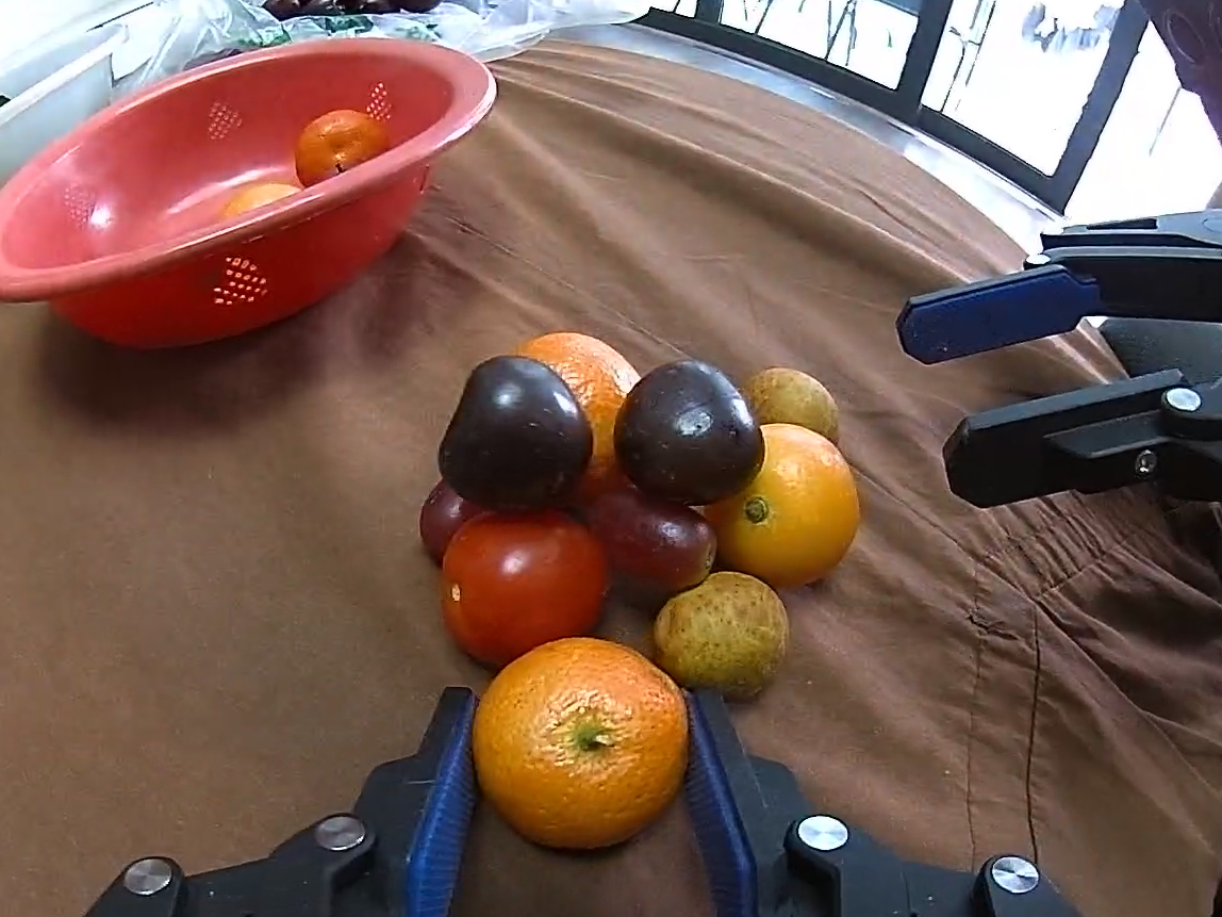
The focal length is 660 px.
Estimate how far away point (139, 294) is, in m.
0.137
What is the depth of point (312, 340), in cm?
18.3
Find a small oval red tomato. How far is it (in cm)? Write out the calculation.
Location: (525, 582)
Endpoints: (443, 589), (605, 587)
Size in the image = √((605 − 443)² + (589 − 587)²) = 162 px
Physical size ≈ 3.0 cm
Distance = focal length × physical size / size in the image = 660 × 3.0 / 162 = 12.2 cm
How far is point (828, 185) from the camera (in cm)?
27.5
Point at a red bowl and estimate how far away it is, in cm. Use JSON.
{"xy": [111, 226], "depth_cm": 19.7}
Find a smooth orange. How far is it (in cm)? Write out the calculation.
Location: (578, 744)
Endpoints: (473, 743), (687, 743)
Size in the image = 687 − 473 = 214 px
Physical size ≈ 3.5 cm
Distance = focal length × physical size / size in the image = 660 × 3.5 / 214 = 10.8 cm
